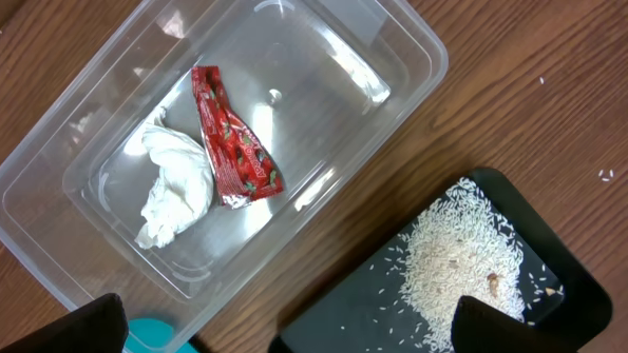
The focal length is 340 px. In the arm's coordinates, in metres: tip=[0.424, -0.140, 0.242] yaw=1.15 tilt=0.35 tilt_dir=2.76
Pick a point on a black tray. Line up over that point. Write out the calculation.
Black tray: pixel (326, 347)
Spot straight below the gripper: (291, 221)
Gap right in the image ≈ 0.038 m
Gap up in the image ≈ -0.148 m
Image right, in the arm's axes = (cos(yaw), sin(yaw)) = (cos(1.15), sin(1.15)) = (0.408, 0.913)
Image up, in the arm's axes = (-sin(yaw), cos(yaw)) = (-0.913, 0.408)
Move = gap right · image right + gap up · image up = 0.038 · (0.408, 0.913) + (-0.148) · (-0.913, 0.408) = (0.151, -0.026) m
New position = tip + move = (0.424, -0.140) + (0.151, -0.026) = (0.575, -0.166) m
Distance to move = √(0.151² + (-0.026)²) = 0.153 m
Lined up already (within 0.02 m)? 0.153 ≥ 0.02, so no
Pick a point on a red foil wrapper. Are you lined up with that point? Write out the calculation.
Red foil wrapper: pixel (246, 172)
Spot straight below the gripper: (291, 221)
Gap right in the image ≈ -0.042 m
Gap up in the image ≈ 0.033 m
Image right, in the arm's axes = (cos(yaw), sin(yaw)) = (cos(1.15), sin(1.15)) = (0.408, 0.913)
Image up, in the arm's axes = (-sin(yaw), cos(yaw)) = (-0.913, 0.408)
Move = gap right · image right + gap up · image up = -0.042 · (0.408, 0.913) + 0.033 · (-0.913, 0.408) = (-0.047, -0.025) m
New position = tip + move = (0.424, -0.140) + (-0.047, -0.025) = (0.377, -0.165) m
Distance to move = √((-0.047)² + (-0.025)²) = 0.053 m
Lined up (within 0.02 m)? 0.053 ≥ 0.02, so no
